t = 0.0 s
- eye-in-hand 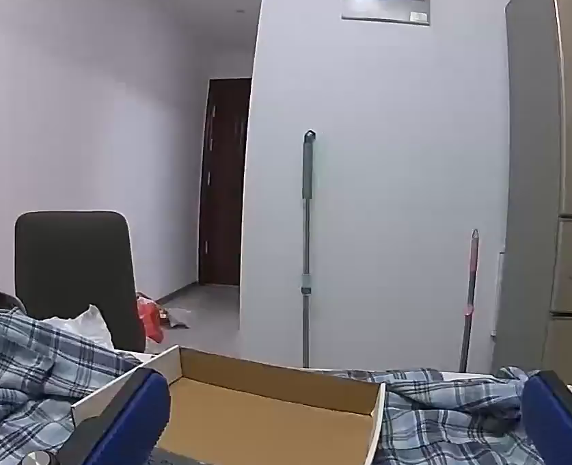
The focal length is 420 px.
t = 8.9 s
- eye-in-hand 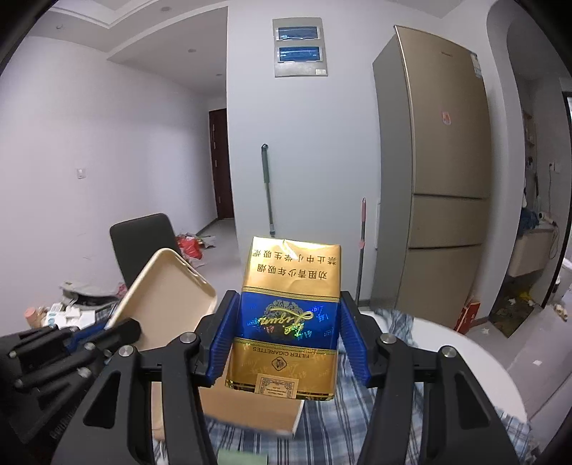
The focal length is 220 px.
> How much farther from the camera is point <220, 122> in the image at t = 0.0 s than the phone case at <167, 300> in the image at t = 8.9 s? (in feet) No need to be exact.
13ft.
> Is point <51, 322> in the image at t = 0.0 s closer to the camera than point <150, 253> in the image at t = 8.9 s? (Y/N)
Y.
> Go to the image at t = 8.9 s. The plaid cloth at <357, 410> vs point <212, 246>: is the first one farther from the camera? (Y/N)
N.
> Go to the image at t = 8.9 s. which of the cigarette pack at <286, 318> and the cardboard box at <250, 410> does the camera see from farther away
The cardboard box.
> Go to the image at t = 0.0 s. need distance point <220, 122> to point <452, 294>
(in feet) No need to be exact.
11ft.
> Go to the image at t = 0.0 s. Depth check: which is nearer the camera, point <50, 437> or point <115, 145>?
Point <50, 437>.
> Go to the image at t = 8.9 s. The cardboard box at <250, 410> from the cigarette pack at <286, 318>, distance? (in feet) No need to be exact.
1ft.
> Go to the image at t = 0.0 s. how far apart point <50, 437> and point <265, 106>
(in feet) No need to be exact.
4ft.
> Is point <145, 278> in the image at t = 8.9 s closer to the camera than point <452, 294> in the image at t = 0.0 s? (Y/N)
Y.
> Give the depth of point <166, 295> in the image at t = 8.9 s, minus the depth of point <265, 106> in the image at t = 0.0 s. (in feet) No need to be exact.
-4ft.
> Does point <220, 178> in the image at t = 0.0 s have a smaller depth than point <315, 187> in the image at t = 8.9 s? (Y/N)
N.
